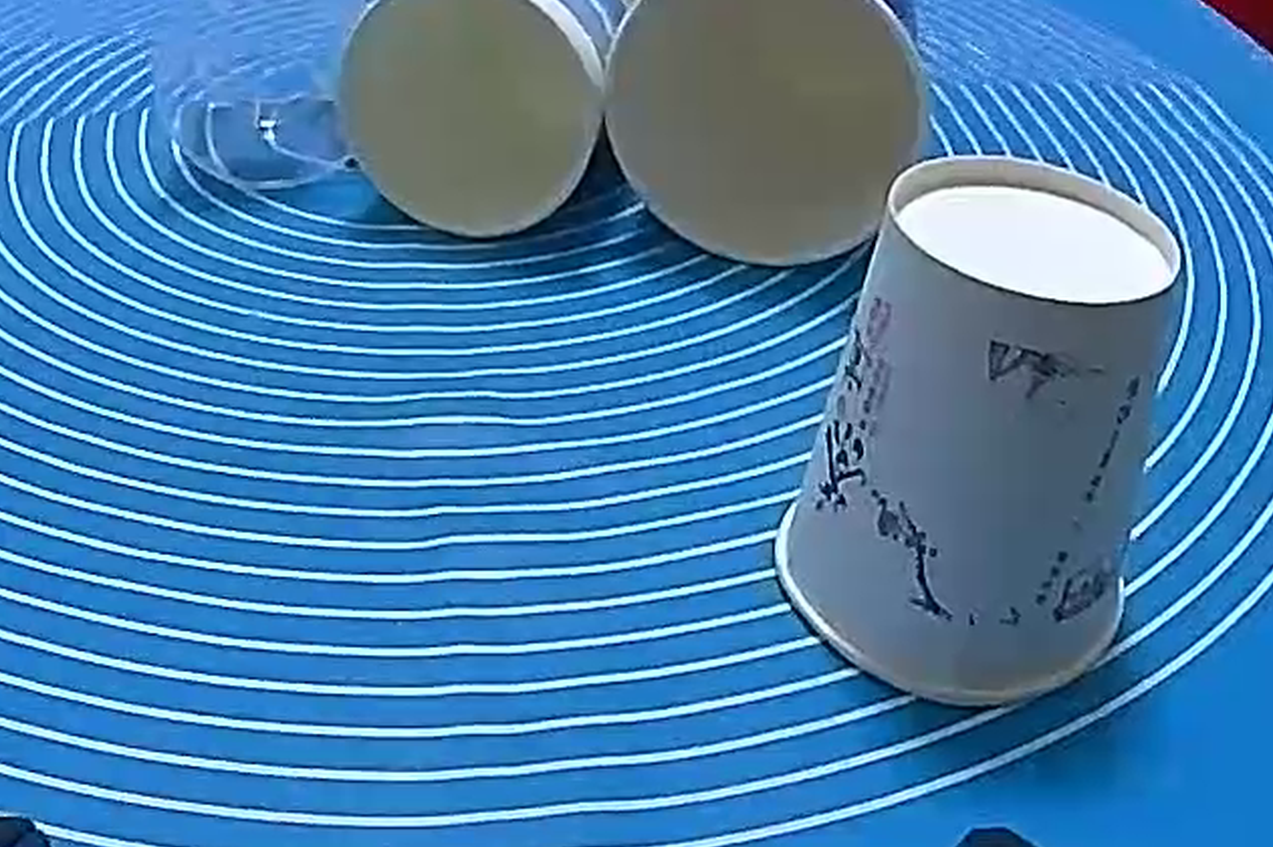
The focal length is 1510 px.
What's the span of the white paper cup located at column 971, row 489 along its longest direction?
1: 0.8 inches
2: 1.8 inches
3: 3.8 inches
4: 8.3 inches
Answer:
3
